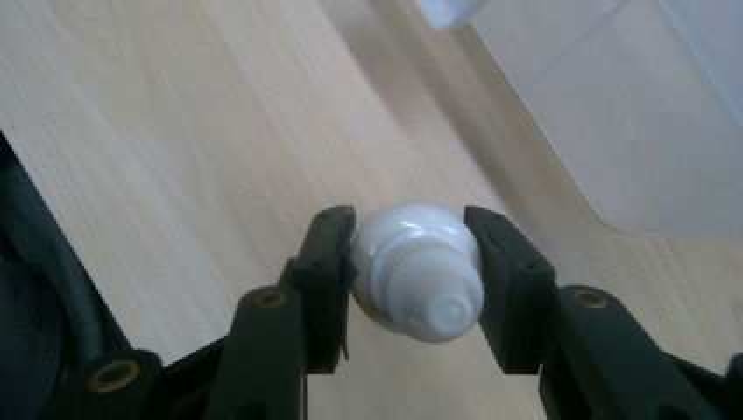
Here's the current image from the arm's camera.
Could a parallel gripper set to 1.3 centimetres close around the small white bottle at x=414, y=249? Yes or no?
No.

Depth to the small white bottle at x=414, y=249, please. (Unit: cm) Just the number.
7.5

